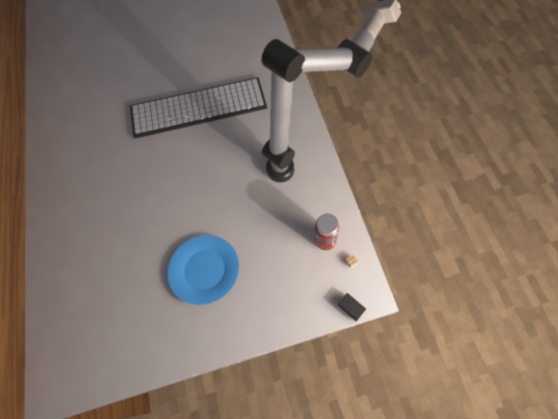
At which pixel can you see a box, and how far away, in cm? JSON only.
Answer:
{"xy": [351, 307], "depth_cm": 99.8}

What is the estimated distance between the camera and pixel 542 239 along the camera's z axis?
1869 millimetres

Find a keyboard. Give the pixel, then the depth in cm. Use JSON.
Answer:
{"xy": [196, 107], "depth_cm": 130.2}

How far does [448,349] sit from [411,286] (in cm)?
30.2

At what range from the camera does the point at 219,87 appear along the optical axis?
4.363ft

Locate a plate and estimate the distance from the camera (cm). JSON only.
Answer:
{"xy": [203, 269], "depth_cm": 109.5}

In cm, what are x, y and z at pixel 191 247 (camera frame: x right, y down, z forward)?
(-24.0, 10.3, 111.7)

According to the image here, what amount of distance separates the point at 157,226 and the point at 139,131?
13.01 inches

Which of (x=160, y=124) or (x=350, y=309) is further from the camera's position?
(x=160, y=124)

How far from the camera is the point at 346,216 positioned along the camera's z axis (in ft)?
3.714

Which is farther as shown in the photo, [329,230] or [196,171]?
[196,171]

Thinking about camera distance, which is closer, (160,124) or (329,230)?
(329,230)

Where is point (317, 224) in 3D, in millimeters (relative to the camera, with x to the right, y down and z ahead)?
(97, 37, 988)

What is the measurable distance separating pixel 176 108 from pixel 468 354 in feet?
5.091

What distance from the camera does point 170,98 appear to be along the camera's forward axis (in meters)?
1.323

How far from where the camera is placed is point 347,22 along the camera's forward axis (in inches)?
99.63

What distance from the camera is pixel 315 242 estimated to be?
1.101 m

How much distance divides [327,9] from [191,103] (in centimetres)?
172.4

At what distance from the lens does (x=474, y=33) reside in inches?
95.48

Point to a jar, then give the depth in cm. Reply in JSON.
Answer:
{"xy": [326, 231], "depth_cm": 97.9}

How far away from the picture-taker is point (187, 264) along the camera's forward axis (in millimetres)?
1105
